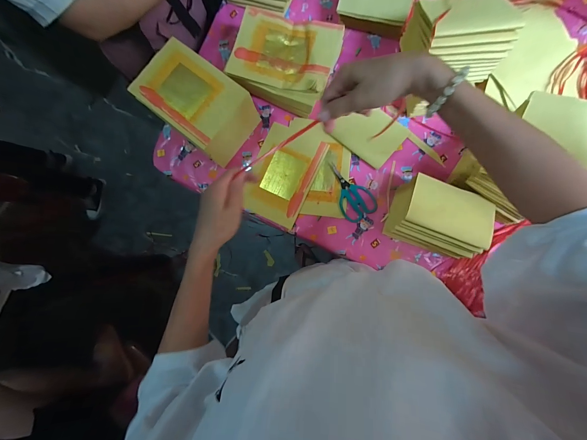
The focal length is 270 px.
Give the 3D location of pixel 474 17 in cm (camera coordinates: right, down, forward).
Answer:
(35.2, -39.4, 52.9)

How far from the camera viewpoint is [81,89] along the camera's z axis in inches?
59.99

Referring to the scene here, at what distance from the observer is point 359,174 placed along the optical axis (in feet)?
2.200

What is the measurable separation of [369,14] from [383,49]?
0.275ft

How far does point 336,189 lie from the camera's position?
2.200ft

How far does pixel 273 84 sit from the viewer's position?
2.036 feet

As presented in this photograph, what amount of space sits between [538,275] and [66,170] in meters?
1.996

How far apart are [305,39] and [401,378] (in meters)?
0.655

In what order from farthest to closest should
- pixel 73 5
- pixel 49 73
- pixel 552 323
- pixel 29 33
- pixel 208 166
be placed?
pixel 49 73
pixel 29 33
pixel 208 166
pixel 73 5
pixel 552 323

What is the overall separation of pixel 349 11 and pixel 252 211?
52.2cm

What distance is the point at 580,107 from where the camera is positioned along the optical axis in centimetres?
45.7

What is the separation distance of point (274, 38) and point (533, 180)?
576mm

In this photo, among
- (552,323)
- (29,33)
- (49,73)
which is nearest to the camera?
(552,323)

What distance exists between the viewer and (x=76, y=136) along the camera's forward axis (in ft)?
5.273

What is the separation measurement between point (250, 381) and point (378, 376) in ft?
0.362

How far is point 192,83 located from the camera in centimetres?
59.4

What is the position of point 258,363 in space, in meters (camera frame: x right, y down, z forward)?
(-0.033, 0.136, 0.257)

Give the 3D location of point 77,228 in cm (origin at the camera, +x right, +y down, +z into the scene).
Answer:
(-126.1, 4.7, 158.0)

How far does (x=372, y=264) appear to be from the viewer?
64.5 cm

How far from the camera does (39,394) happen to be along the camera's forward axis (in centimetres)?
72.0

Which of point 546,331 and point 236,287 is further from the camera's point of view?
point 236,287

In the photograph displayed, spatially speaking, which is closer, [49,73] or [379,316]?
[379,316]

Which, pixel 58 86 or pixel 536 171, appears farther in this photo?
pixel 58 86
